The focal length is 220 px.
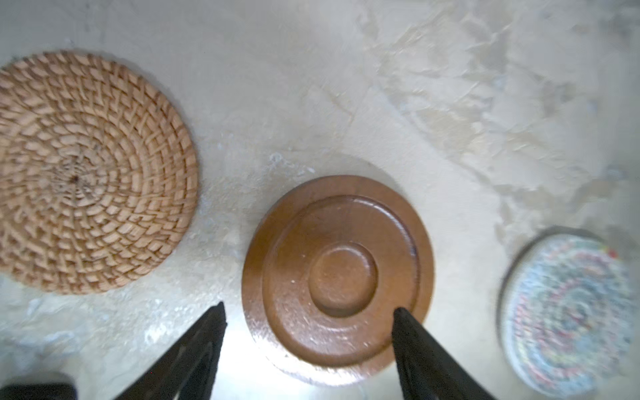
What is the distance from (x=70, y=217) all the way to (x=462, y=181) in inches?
8.50

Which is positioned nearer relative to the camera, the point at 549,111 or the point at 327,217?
the point at 327,217

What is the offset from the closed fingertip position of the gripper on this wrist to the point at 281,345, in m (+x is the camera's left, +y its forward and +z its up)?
(0.013, 0.025, -0.025)

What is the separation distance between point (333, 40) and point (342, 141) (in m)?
0.053

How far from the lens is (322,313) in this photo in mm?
124

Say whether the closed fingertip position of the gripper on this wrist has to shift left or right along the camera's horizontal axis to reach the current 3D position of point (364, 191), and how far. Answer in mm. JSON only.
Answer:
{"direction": "right", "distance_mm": 32}

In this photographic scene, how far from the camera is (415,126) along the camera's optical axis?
136mm

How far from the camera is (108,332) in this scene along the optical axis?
0.380 ft

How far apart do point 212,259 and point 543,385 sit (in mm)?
228

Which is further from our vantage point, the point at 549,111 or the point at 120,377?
the point at 549,111

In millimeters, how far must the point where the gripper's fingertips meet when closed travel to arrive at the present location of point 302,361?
45

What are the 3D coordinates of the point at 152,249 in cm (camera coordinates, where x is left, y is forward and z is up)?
(7.8, 11.3, -2.7)

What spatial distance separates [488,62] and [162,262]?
222mm

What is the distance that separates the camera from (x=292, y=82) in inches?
4.87

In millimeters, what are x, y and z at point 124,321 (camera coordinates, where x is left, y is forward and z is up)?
(95, 117, -63)

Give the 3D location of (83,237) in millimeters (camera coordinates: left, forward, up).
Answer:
(108, 108, -20)

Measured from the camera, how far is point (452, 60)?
13.7 centimetres

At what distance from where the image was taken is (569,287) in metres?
0.150

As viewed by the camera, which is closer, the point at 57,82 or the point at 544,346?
the point at 57,82

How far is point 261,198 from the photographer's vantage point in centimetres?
12.4

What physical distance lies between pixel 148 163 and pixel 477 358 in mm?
230

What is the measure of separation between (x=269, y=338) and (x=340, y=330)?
0.129 feet

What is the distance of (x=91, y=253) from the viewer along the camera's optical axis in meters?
0.109

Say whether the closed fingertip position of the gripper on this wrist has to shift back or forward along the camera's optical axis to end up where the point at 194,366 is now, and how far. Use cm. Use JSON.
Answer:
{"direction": "back", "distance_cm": 2.7}

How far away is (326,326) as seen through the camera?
0.409ft
